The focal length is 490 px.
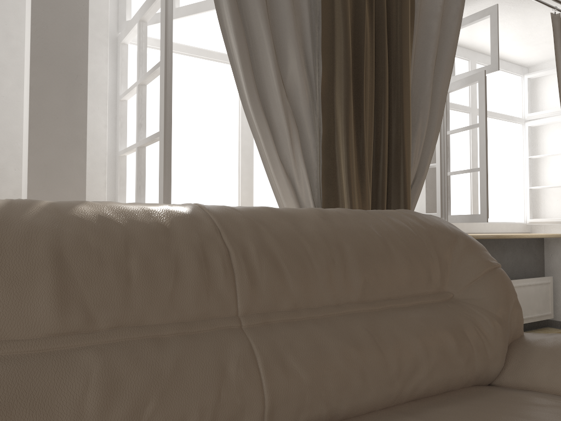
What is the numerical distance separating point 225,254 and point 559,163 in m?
4.08

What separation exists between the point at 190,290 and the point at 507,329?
33.5 inches

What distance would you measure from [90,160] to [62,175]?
42 cm

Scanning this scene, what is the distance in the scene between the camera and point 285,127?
1914mm

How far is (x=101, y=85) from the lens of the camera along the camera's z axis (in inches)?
88.8

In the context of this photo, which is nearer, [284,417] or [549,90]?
[284,417]

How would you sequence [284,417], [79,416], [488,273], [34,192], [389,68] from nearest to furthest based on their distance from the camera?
[79,416]
[284,417]
[488,273]
[34,192]
[389,68]

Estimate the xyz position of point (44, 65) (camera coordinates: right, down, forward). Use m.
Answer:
(-0.87, -0.53, 1.79)

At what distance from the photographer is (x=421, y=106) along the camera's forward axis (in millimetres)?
2360

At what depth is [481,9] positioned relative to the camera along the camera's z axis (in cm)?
323

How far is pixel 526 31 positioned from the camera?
3596 millimetres

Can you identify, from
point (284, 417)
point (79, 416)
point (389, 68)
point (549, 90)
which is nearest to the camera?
point (79, 416)

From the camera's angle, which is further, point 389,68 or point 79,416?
point 389,68

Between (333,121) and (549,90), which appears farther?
(549,90)

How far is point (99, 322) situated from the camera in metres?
0.79

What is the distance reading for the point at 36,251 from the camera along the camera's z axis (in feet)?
2.58

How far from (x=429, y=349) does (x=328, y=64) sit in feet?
4.22

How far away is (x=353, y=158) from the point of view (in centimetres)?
193

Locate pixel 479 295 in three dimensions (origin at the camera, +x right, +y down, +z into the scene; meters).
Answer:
(0.52, 0.22, 1.27)

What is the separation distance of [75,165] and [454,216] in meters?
2.30

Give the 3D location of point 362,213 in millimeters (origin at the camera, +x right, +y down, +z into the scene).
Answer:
(225, 8, 1334)

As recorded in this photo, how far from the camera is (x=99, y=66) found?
2.25 metres

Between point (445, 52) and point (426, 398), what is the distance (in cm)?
191
